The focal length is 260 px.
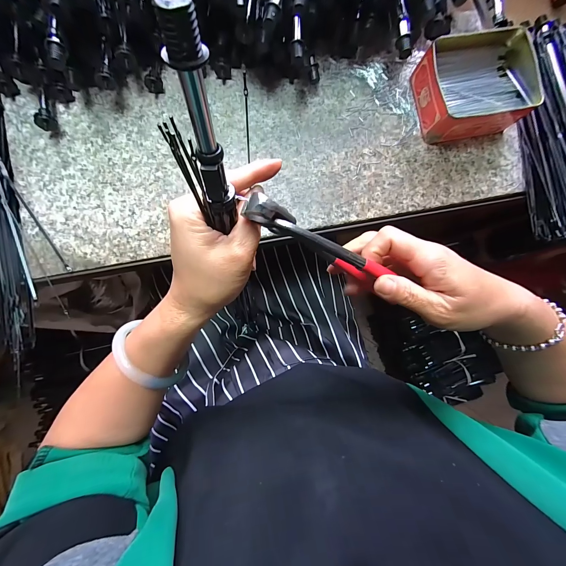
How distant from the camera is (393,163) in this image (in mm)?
333

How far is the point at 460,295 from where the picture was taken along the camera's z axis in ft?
0.60

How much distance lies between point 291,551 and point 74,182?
0.41m

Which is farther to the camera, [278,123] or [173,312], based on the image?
[278,123]

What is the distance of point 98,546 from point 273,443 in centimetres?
12.7

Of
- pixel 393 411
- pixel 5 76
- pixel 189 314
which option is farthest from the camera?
pixel 5 76

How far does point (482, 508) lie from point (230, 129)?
419 millimetres

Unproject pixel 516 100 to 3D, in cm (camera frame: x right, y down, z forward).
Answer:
(28.5, -22.3, 31.9)

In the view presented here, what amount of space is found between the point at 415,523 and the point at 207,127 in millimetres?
261

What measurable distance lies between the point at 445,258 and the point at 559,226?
26.1 centimetres

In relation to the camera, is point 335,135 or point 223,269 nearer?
point 223,269

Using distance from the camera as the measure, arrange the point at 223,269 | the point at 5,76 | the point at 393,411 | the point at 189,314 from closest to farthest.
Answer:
the point at 223,269 → the point at 189,314 → the point at 393,411 → the point at 5,76

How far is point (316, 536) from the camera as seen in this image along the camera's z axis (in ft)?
0.53

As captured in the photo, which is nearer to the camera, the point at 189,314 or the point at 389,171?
the point at 189,314

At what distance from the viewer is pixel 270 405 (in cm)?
26.4

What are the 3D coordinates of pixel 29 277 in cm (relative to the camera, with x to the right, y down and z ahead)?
(-29.0, -0.6, 29.8)

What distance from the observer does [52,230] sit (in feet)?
0.99

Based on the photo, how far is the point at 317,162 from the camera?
328 millimetres

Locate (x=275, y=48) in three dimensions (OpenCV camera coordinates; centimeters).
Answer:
(-0.8, -25.7, 28.6)

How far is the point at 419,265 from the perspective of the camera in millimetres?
191

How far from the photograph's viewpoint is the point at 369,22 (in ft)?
0.96

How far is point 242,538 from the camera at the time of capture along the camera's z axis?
161 mm

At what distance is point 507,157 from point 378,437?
15.05 inches
